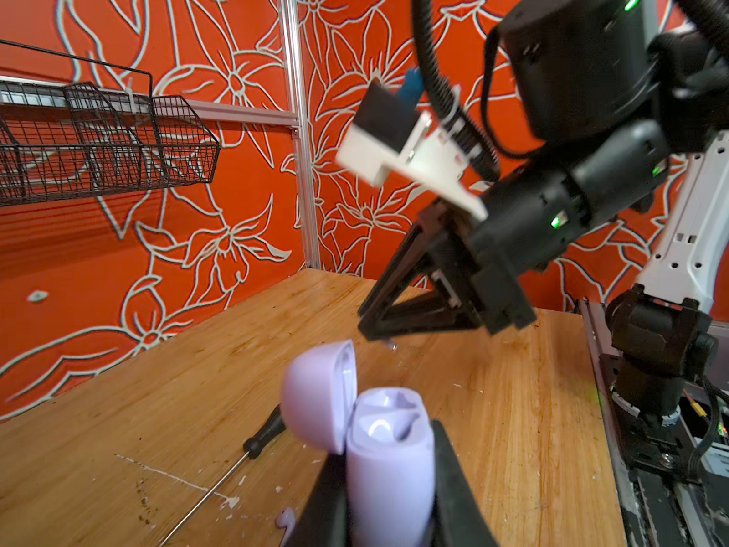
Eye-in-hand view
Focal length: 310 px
(1) Which one is farther, camera-wise: the lilac charging case @ (390, 455) or the surface at (576, 31)?
Solution: The surface at (576, 31) is deeper.
(2) From this vantage point, how far off is the surface at (219, 371)?
Solution: The surface at (219, 371) sits about 517 millimeters away.
(3) ok so the surface at (476, 522) and the surface at (57, 168), which one is further away from the camera in this shot
Solution: The surface at (57, 168) is further away.
(4) Find the distance between the surface at (454, 373) and the lilac charging case @ (390, 455).
Solution: Approximately 441 millimeters.
(5) Could you estimate how far the surface at (541, 414) is from the camera?
Solution: Around 383 millimeters.
(6) Can you tell how far the surface at (454, 373) is from the camera?
Solution: Its depth is about 469 millimeters.
(7) What's the distance to the surface at (332, 76) from the camera position?
Solution: Roughly 788 millimeters.
(8) Distance between the surface at (576, 31) and the surface at (219, 371) please
Solution: Estimated: 565 millimeters.
